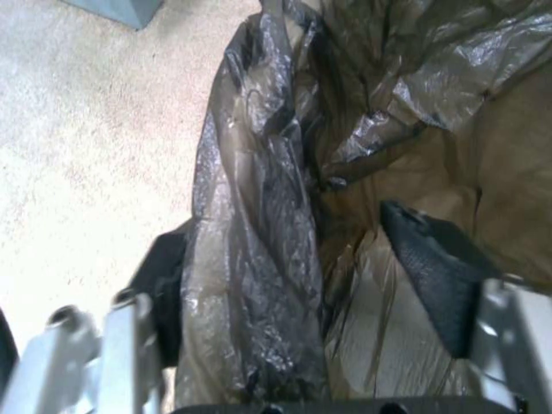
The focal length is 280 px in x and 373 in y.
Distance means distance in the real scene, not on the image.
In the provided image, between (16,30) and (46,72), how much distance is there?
0.11 meters

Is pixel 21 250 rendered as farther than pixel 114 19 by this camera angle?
No

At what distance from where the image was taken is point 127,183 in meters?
0.39

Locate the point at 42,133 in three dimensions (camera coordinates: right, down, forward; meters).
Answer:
(-0.352, -0.089, 0.424)

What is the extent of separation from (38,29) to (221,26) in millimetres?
319

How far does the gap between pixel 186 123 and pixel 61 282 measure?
224mm

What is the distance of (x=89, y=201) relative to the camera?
0.39m

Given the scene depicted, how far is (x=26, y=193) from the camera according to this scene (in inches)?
15.60

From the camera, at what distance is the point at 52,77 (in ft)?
1.49

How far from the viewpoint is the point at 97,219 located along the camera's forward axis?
1.245ft

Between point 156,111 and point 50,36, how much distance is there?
0.24 m

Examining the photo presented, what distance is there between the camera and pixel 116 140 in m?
0.42

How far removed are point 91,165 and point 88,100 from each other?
0.305 ft

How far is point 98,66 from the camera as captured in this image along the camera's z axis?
18.08 inches

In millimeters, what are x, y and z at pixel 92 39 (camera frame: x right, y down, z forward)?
(-310, -221, 476)

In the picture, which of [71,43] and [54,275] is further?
[71,43]

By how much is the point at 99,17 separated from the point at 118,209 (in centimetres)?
29.2

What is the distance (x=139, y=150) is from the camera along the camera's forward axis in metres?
0.41

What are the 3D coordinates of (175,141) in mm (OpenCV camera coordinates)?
(-146, -77, 411)

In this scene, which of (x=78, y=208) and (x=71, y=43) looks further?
(x=71, y=43)

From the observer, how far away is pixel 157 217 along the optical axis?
0.38 m
